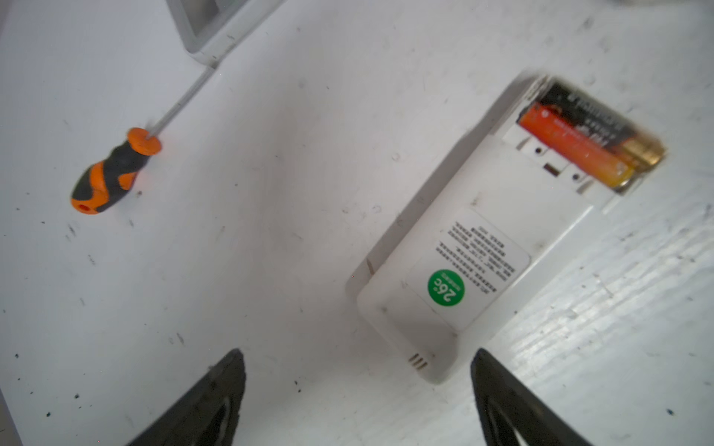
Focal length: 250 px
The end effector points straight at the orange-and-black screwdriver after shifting 17.7 cm left and 2.8 cm up.
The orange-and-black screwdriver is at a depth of 17.9 cm.
